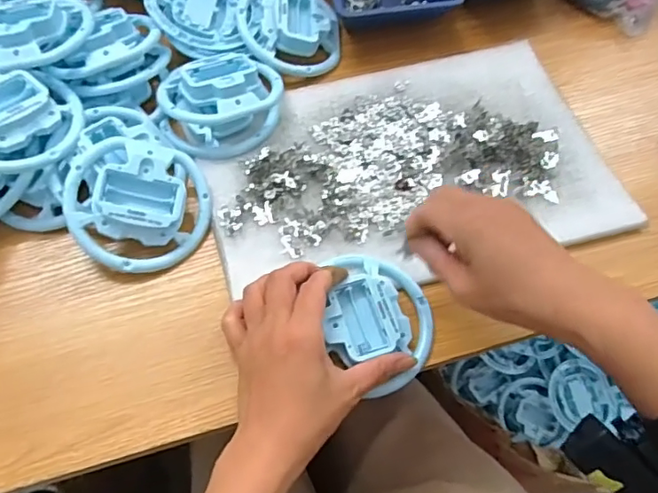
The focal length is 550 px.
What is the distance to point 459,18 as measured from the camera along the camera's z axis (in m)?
0.558

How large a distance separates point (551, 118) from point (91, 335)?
420 millimetres

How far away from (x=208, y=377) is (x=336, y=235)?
0.466 ft

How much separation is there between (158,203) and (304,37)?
0.683ft

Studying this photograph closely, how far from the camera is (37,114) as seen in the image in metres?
0.408

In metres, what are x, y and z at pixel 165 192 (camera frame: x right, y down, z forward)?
(-0.123, -0.040, 0.411)

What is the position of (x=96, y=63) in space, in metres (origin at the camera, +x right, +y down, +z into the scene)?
(-0.188, -0.147, 0.445)

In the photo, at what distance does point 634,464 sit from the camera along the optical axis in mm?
311

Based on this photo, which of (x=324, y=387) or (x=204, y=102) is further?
(x=204, y=102)

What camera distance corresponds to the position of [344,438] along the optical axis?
57.9 cm

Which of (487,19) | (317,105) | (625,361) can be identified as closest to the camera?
(625,361)

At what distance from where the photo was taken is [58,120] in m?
0.422

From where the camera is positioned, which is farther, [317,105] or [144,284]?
[317,105]

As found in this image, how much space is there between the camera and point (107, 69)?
0.448 metres

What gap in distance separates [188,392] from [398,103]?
0.992 feet

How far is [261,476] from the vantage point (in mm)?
315

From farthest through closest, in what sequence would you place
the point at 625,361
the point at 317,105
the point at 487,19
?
the point at 487,19, the point at 317,105, the point at 625,361

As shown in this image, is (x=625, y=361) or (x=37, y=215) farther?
(x=37, y=215)

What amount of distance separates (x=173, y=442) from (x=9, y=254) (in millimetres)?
196

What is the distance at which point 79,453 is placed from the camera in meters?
0.355

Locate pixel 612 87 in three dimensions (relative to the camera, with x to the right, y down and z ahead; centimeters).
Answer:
(26.1, -14.7, 52.2)

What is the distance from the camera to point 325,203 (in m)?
0.440

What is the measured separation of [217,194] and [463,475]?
0.338m
